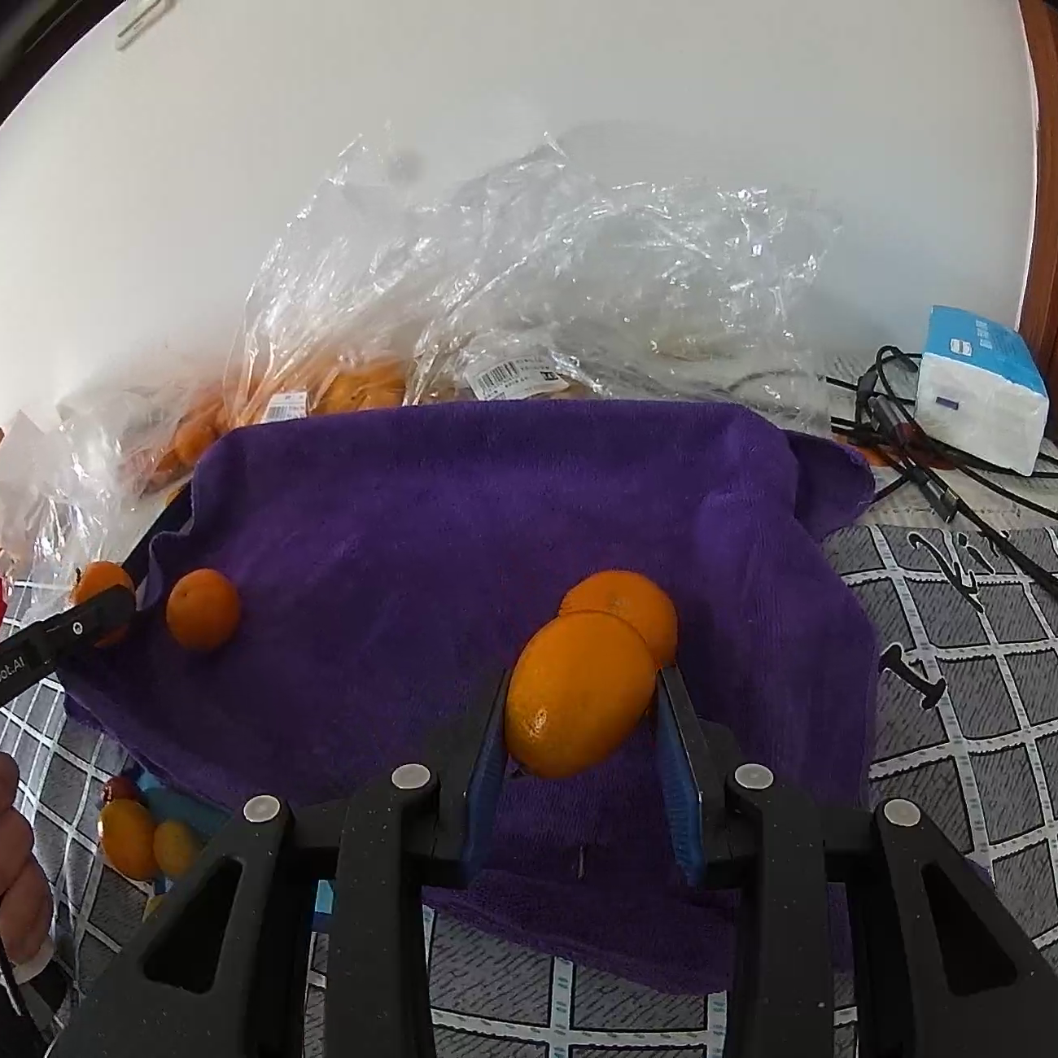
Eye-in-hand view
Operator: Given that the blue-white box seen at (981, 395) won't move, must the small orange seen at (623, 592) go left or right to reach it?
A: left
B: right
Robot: B
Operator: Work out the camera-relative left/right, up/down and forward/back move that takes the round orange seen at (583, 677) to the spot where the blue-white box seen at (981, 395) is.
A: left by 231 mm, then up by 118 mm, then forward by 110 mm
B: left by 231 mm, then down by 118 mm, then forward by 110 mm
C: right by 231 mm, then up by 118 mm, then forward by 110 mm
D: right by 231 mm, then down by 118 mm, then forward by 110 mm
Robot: C
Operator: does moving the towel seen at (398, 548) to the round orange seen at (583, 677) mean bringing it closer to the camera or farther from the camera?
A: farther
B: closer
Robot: B
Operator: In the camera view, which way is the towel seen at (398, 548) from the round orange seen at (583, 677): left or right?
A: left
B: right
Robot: A
